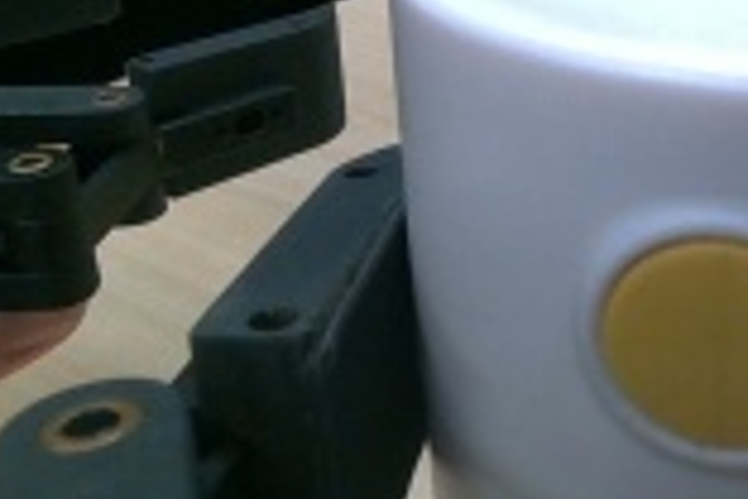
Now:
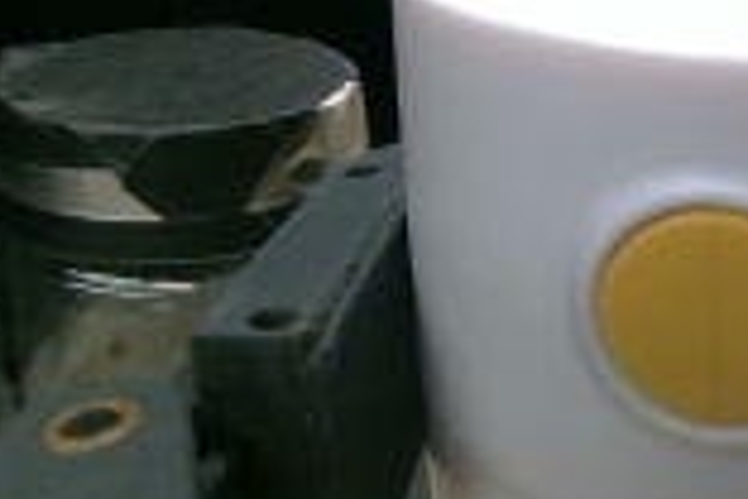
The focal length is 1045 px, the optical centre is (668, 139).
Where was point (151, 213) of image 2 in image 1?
out of view
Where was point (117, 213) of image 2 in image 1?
out of view
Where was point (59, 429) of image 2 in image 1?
on the gripper
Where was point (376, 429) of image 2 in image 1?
on the gripper
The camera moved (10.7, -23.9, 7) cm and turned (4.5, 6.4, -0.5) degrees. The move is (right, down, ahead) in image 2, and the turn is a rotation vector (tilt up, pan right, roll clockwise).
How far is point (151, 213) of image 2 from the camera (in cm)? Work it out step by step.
In image 1: out of view, so can't triangulate
Depth by eye ≈ 14.5 cm
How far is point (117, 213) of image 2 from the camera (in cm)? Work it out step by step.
In image 1: out of view, so can't triangulate
Depth by eye ≈ 14.5 cm
